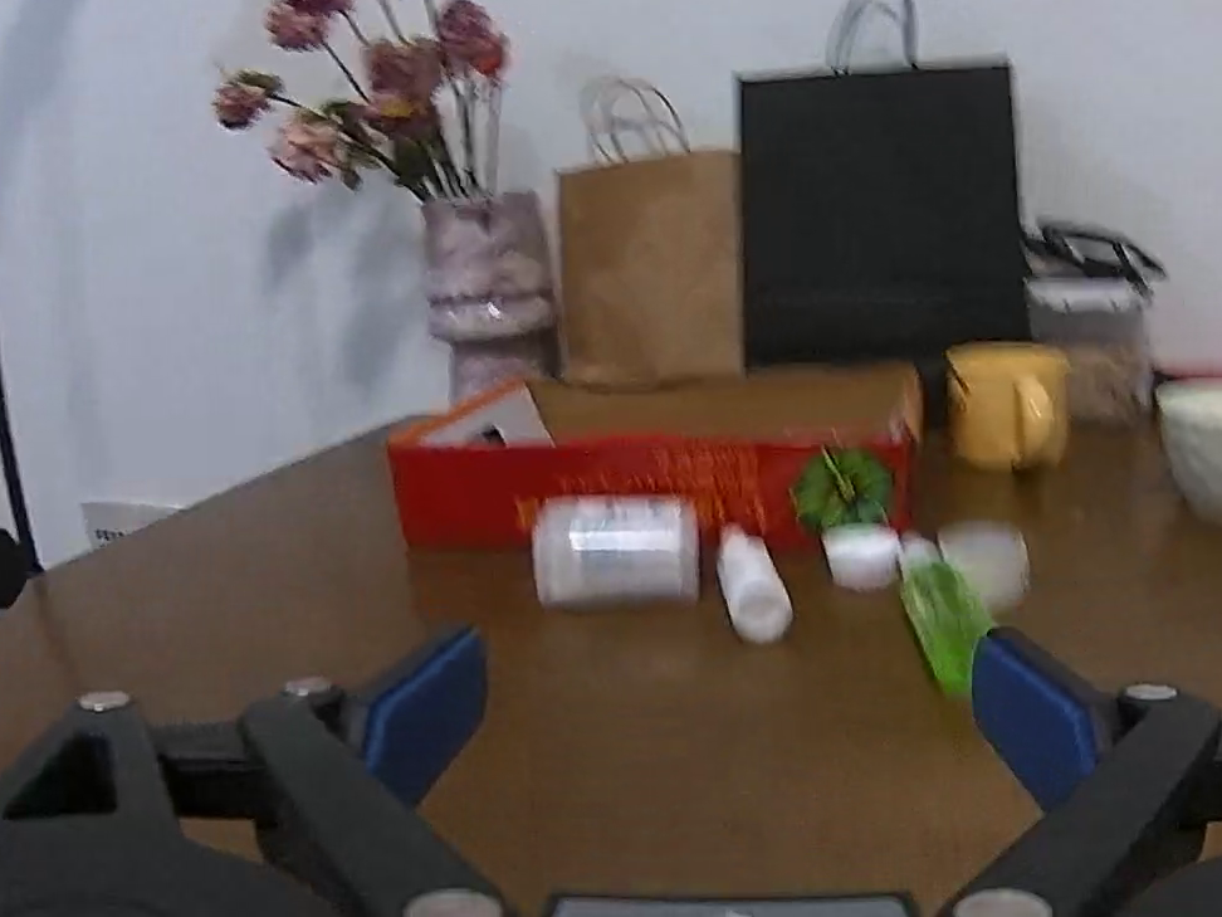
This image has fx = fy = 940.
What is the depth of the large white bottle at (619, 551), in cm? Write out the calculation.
True span: about 8.6 cm
Edge pixels: (532, 556), (698, 547)
Apparent span = sqrt((698 - 532)^2 + (556 - 547)^2) = 166 px
Depth = focal length * true span / apparent span = 940 * 8.6 / 166 = 48.7 cm
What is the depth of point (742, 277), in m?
0.85
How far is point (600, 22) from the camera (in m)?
0.94
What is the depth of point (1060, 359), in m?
0.71
